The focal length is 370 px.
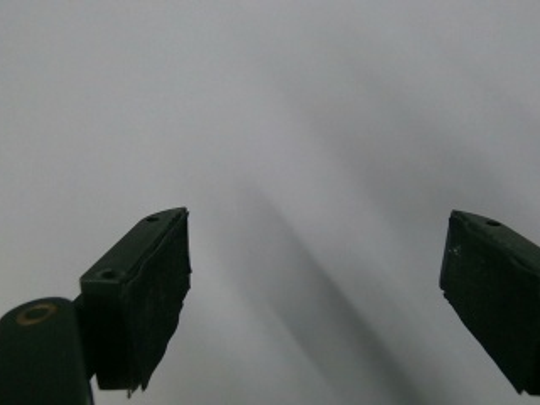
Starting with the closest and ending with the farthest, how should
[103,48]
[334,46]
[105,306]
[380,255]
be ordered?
[105,306] < [380,255] < [334,46] < [103,48]

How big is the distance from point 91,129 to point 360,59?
12.4 cm

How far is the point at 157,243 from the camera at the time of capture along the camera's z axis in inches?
3.10

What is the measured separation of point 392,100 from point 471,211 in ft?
0.178

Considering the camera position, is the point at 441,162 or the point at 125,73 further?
the point at 125,73

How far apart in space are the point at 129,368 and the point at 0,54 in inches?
7.78

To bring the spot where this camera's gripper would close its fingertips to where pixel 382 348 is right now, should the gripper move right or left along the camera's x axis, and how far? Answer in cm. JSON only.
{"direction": "right", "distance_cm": 2.8}

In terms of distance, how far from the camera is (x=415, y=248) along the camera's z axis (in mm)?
134

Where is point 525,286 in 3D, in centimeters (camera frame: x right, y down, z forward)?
(4.7, 1.5, 6.6)

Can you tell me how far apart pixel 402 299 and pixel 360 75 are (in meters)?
0.093

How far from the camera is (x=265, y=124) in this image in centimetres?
15.6

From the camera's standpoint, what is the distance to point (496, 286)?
0.074 meters

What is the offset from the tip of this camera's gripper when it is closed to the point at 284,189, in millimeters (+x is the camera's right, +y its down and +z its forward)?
(-6, -12, 35)

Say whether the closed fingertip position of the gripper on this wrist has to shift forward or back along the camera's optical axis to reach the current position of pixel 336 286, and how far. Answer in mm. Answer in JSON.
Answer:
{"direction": "forward", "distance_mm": 23}

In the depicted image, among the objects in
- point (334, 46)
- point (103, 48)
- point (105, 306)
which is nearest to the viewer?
point (105, 306)

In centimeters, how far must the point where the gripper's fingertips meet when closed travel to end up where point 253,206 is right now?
4.0

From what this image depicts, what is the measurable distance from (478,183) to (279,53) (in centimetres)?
9.9

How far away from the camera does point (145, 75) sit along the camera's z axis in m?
0.172

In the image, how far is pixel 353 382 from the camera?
0.127m

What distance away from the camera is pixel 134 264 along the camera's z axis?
0.069 meters

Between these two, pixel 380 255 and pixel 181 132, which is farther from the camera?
pixel 181 132

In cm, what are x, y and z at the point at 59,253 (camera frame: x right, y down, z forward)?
(-8.9, 2.2, 15.7)

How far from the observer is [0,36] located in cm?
19.4

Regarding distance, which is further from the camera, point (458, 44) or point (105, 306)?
point (458, 44)

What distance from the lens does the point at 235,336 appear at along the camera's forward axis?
0.136 metres

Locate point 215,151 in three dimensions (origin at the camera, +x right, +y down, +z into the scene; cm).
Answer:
(-2.3, -2.2, 15.7)

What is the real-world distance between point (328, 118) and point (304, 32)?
0.044 metres
